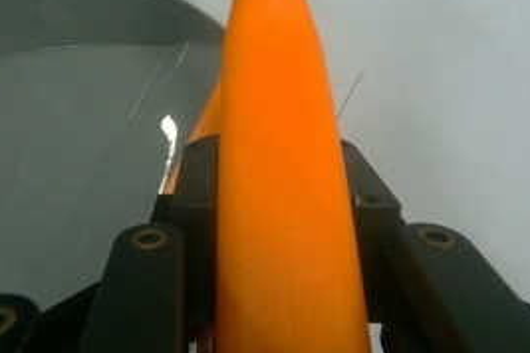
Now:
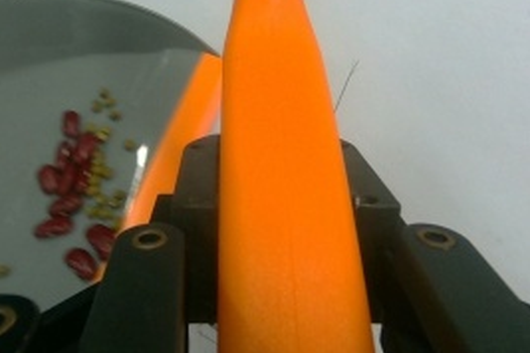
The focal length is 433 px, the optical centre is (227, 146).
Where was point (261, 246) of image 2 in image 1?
moved
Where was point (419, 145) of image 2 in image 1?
[502, 199]
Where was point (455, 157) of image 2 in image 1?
out of view
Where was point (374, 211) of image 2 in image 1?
on the gripper
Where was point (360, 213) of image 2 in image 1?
on the gripper
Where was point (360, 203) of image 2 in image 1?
on the gripper
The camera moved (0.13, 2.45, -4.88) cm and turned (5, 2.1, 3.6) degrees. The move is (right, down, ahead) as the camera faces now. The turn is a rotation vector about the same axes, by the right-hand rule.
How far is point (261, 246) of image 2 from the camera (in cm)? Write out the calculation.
Match in image 1: it moved, so can't triangulate
Estimated depth ~ 7.2 cm
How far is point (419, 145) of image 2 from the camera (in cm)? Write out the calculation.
Match in image 1: (502, 199)
Lens distortion: small
Corrected for the turn = (502, 199) rotated by (-5, -2.1, -3.6) degrees = (487, 219)
Disparity in y = 219 - 145 = 74 px
Pixels from centre = 219 - 146 = 73 px
Depth = (focal length * move down - pixels from centre * move ahead) / disparity = (433 * 2.45 - 73 * (-4.88)) / 74 = (1060.85 - (-356.24)) / 74 = 1417.09 / 74 = 19.1 cm
